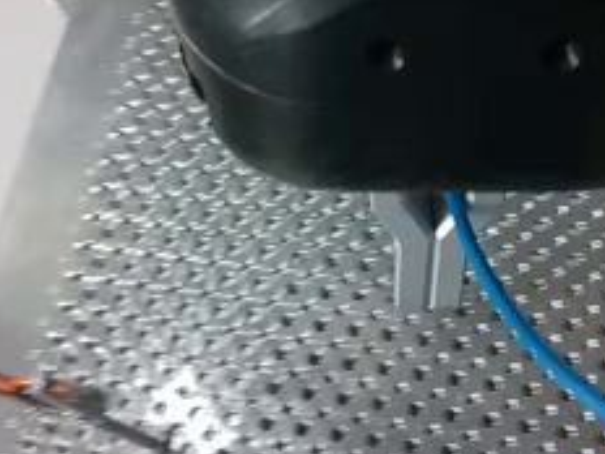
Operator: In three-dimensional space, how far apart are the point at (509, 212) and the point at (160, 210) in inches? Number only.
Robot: 8.4
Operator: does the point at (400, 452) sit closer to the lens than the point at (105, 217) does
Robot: yes
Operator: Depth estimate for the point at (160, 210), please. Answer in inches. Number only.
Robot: 19.6
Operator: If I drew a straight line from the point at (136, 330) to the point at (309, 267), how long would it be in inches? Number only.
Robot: 4.2
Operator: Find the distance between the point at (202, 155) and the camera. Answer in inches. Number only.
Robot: 20.1
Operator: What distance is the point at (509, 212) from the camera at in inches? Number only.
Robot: 18.2
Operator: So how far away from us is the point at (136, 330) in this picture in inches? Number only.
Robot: 18.5
